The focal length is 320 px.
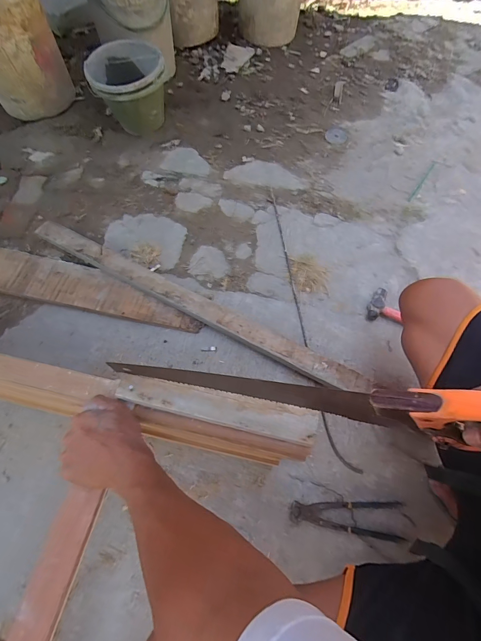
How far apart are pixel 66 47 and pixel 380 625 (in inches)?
74.67

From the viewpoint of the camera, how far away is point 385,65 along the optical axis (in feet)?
4.18

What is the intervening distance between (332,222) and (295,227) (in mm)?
117

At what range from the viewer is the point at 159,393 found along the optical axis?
461 mm

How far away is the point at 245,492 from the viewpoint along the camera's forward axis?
64.1 centimetres

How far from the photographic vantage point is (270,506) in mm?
633

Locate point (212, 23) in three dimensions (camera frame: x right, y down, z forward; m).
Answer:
(-0.111, -1.170, 1.242)

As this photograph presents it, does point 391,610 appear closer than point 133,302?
Yes

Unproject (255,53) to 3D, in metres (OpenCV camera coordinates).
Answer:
(0.061, -1.100, 1.299)

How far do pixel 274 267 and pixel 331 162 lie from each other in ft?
1.65

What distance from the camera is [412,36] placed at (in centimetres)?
134.2

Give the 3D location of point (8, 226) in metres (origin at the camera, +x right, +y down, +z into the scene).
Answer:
(-0.645, -0.261, 0.878)

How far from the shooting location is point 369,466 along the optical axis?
0.66 metres

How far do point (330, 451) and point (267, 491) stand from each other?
0.16 metres

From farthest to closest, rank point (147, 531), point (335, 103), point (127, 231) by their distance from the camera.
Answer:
point (335, 103) > point (127, 231) > point (147, 531)

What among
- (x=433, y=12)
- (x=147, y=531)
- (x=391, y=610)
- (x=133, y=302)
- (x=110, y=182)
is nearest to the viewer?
(x=147, y=531)

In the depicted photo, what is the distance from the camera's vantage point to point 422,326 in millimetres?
553

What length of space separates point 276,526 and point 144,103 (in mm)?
1171

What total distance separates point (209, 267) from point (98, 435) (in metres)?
0.55

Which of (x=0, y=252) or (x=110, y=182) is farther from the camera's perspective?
(x=110, y=182)

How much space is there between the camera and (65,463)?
40.8cm

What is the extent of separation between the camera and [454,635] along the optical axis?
313 millimetres

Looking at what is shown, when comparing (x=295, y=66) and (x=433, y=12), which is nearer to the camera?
(x=295, y=66)
